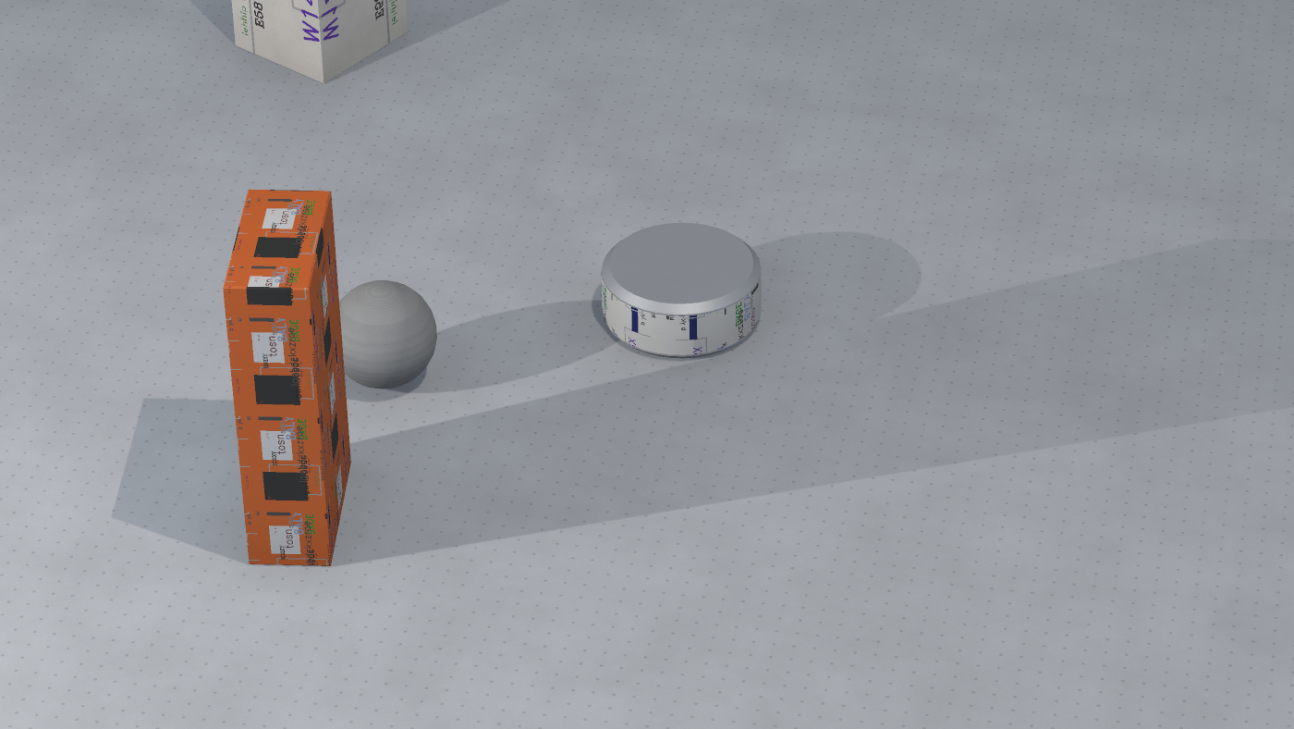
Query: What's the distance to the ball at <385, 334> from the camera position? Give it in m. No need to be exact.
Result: 2.0m
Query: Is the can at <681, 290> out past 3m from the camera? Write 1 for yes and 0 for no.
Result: 0
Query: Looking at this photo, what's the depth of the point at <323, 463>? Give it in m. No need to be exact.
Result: 1.9m
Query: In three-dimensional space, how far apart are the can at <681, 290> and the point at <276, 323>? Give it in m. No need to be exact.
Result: 0.3m
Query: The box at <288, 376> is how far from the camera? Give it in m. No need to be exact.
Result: 1.9m
